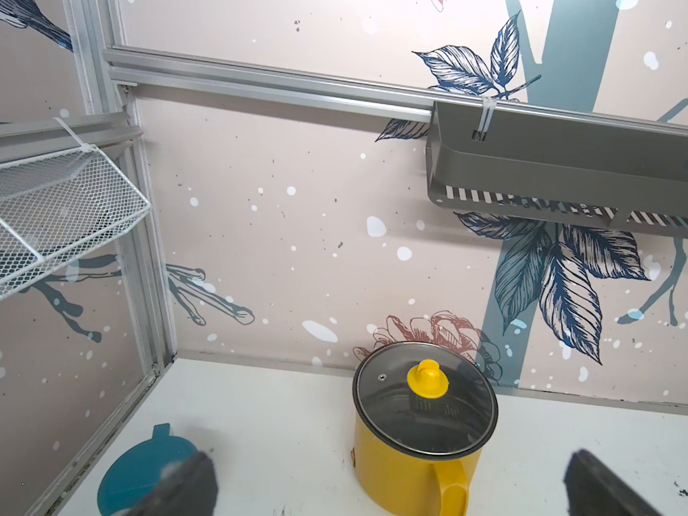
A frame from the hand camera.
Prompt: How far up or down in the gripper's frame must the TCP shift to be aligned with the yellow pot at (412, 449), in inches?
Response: down by 9.0 in

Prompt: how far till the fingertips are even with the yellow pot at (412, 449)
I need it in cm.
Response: about 17.9 cm

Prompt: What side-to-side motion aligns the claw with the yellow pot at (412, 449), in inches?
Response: right by 1.0 in

